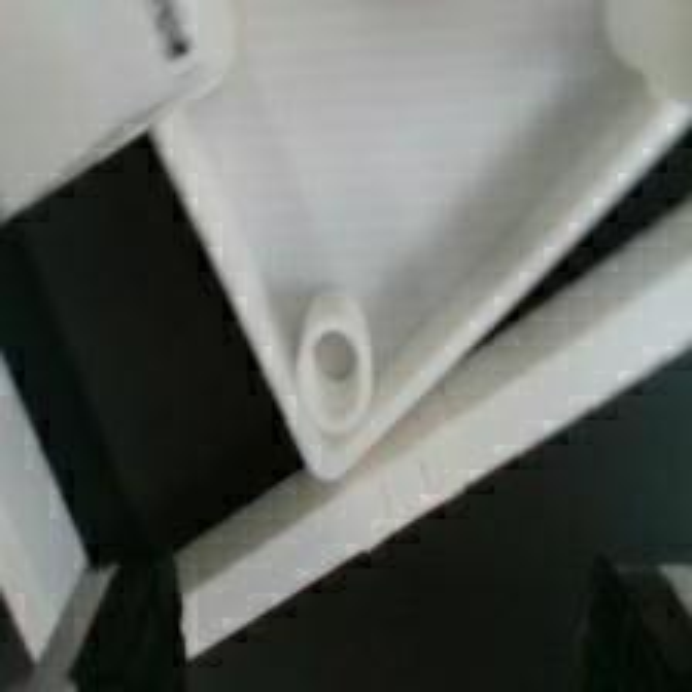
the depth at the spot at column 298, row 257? 0.236 m
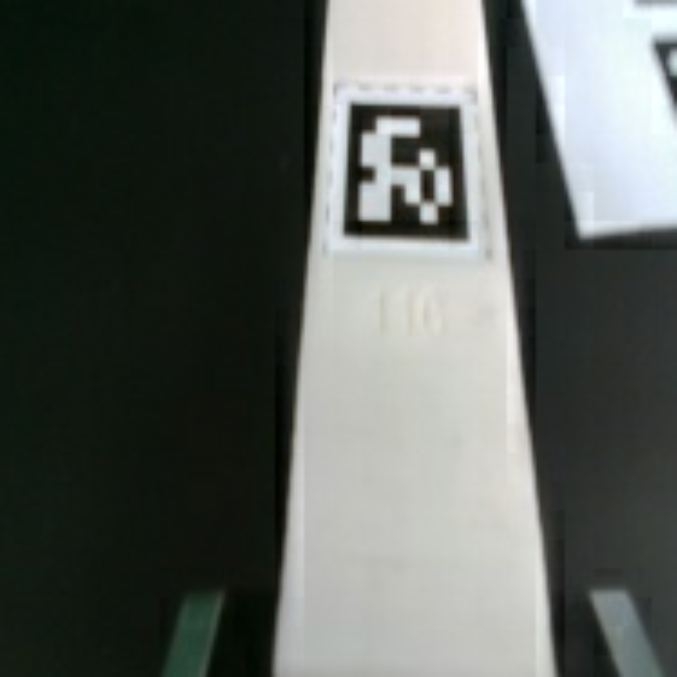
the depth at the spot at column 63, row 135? 0.230 m
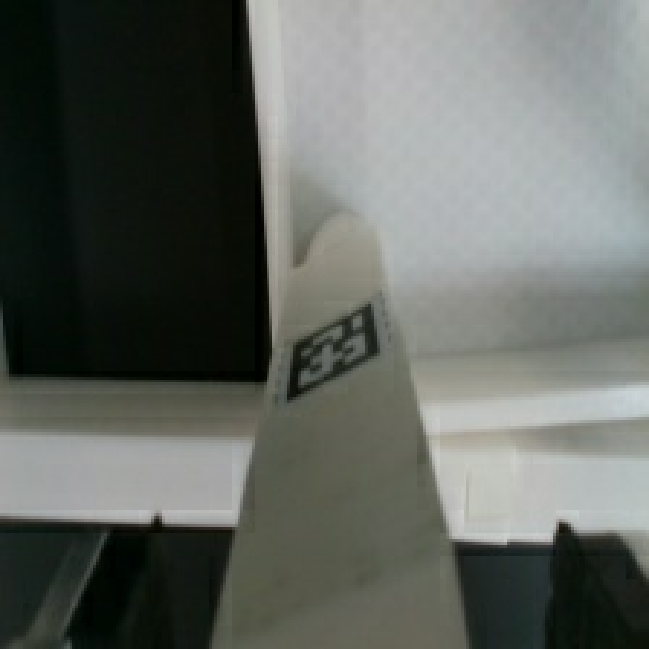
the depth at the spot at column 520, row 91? 0.166 m
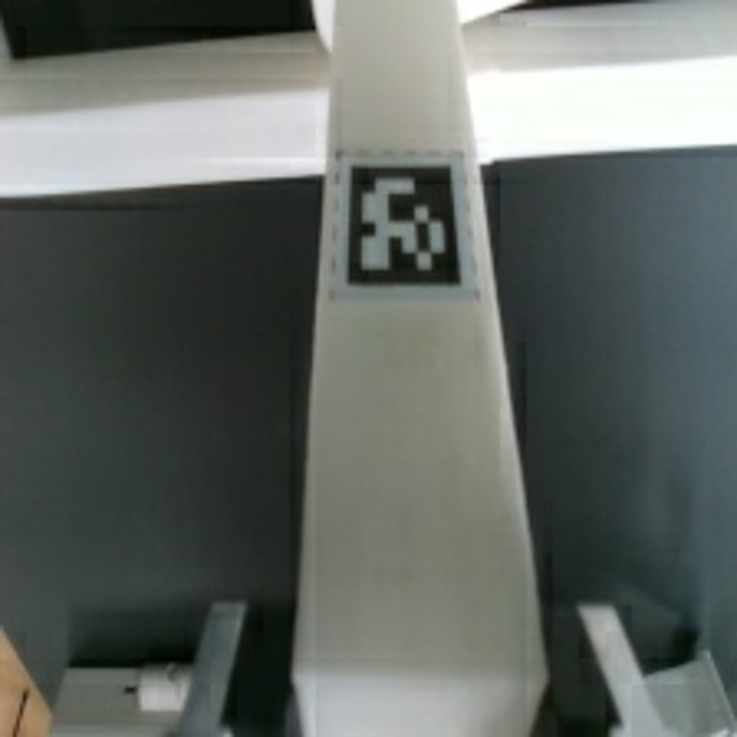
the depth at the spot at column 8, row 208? 0.254 m
